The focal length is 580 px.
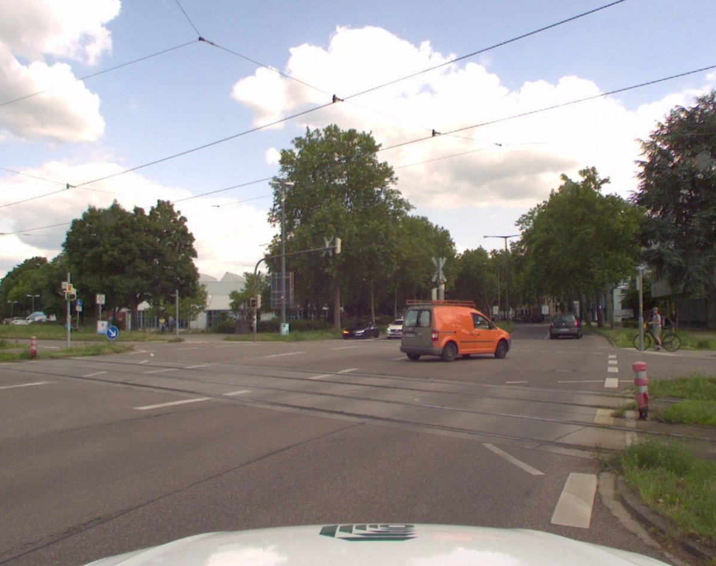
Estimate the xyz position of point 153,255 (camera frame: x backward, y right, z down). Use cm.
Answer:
(-5383, -1904, -242)

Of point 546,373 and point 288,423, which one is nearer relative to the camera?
point 288,423

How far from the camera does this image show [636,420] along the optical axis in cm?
817

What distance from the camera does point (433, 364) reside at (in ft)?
55.9

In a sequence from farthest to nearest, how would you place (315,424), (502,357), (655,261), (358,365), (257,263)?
(655,261)
(257,263)
(502,357)
(358,365)
(315,424)

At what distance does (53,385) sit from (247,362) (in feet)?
23.4

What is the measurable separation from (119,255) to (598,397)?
4870cm

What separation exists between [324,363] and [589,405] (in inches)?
394

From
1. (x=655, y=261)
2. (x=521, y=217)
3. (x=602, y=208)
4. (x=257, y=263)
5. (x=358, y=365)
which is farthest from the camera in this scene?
(x=521, y=217)

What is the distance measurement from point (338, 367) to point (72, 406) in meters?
8.71

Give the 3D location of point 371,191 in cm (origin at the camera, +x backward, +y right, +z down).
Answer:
(-4874, 119, -749)

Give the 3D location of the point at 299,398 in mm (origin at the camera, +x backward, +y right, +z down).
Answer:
(-10492, -1062, 2098)

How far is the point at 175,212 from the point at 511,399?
172 ft

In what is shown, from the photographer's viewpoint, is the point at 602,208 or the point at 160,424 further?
the point at 602,208

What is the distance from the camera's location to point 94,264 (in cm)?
5128

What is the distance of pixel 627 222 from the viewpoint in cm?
4278

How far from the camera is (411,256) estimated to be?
62098 millimetres

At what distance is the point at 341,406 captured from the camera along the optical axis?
9.56 m

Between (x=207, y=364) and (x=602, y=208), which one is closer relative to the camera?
(x=207, y=364)

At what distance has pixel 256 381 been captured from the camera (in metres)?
13.6

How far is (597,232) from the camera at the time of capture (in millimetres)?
45044

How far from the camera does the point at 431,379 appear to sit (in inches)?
546

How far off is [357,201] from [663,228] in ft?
78.8
